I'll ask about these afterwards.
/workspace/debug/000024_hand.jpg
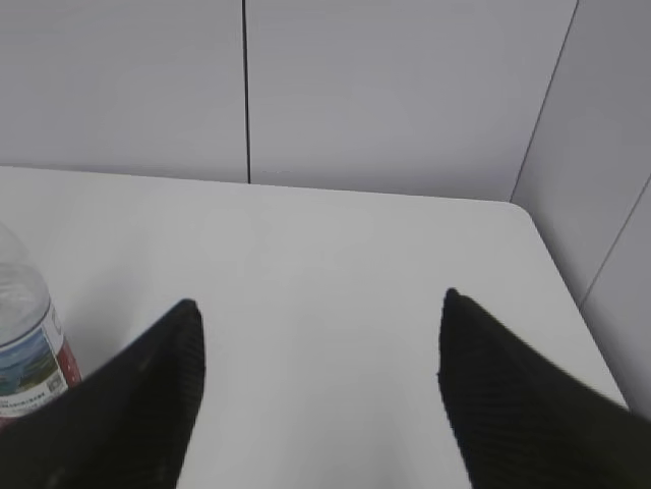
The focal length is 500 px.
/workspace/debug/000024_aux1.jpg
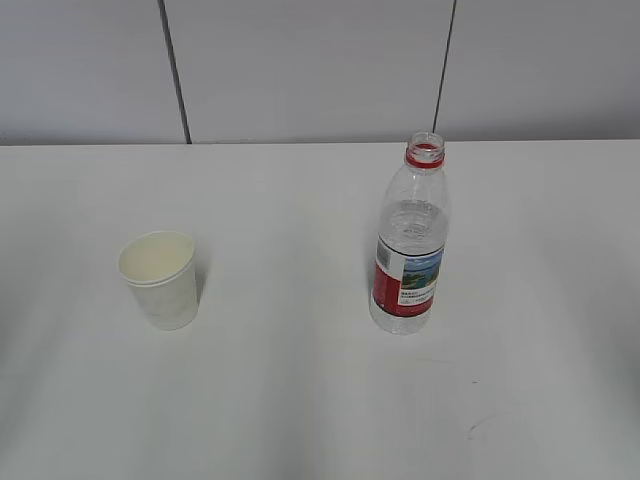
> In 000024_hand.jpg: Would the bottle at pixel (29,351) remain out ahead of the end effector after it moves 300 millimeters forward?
no
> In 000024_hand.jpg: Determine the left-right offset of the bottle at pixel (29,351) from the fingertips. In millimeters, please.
left: 183
